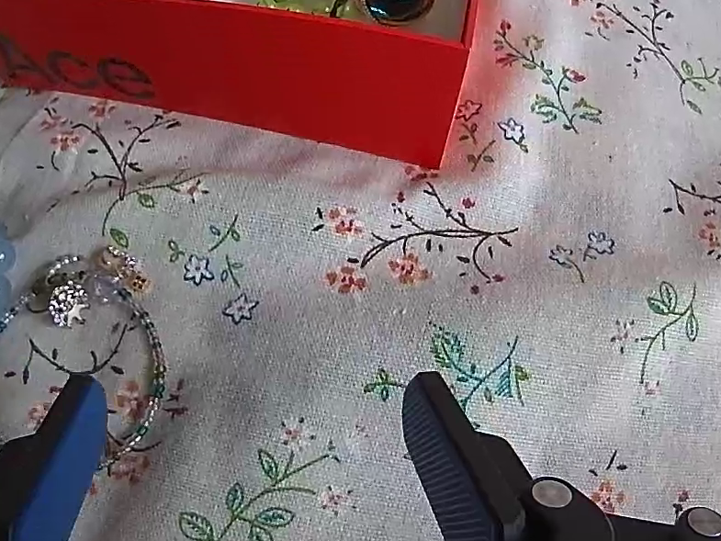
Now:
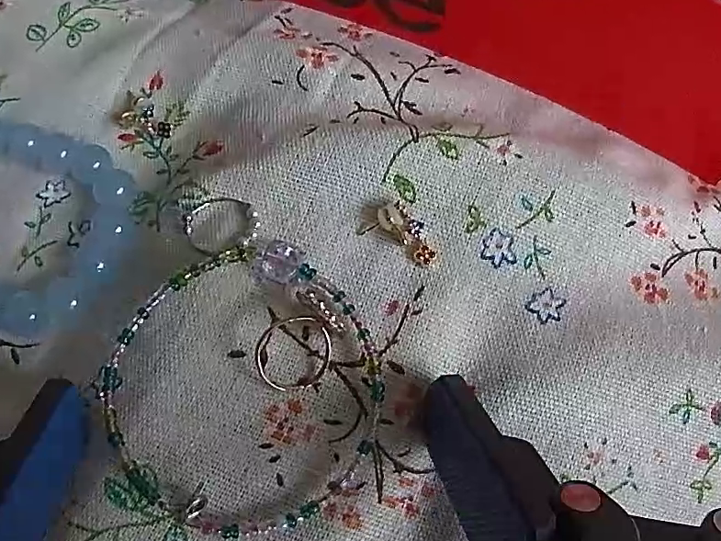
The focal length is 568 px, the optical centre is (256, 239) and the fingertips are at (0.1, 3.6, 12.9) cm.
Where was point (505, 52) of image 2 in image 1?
[208, 101]
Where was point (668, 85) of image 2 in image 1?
[337, 99]
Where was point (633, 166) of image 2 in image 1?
[330, 174]
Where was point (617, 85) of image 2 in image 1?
[299, 110]
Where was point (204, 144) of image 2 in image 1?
out of view
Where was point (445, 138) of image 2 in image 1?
[145, 191]
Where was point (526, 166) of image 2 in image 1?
[212, 199]
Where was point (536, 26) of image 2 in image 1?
[214, 78]
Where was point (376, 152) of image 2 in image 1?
[93, 214]
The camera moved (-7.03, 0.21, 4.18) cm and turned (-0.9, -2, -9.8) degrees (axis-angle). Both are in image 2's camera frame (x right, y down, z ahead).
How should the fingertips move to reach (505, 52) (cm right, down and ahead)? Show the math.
In image 1: (208, 101)
Lens distortion: too large to triangulate
Depth ≈ 14.0 cm
Right of the camera ≈ 6.9 cm
Down from the camera ≈ -5.2 cm
Offset = (right, down, depth) − fingertips = (6.9, -5.2, 14.0) − (0.1, 3.6, 12.9) = (6.8, -8.8, 1.1) cm
Between the fingers? no
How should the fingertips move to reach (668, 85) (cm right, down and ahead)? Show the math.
In image 1: (337, 99)
Lens distortion: too large to triangulate
Depth ≈ 11.4 cm
Right of the camera ≈ 10.6 cm
Down from the camera ≈ -4.0 cm
Offset = (right, down, depth) − fingertips = (10.6, -4.0, 11.4) − (0.1, 3.6, 12.9) = (10.5, -7.6, -1.5) cm
Between the fingers? no
